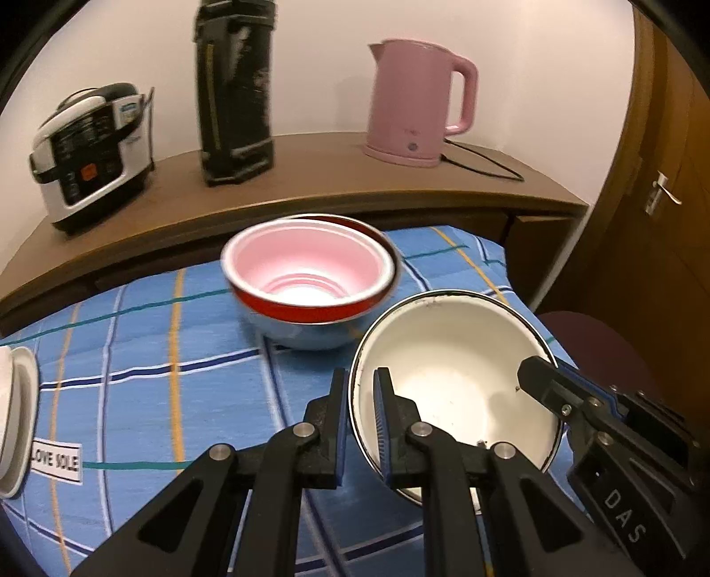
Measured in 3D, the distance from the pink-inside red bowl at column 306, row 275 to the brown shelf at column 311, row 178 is 17.8 cm.
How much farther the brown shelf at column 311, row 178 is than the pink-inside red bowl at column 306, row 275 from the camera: 10.3 cm.
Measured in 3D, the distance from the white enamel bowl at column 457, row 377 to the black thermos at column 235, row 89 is 37.5 cm.
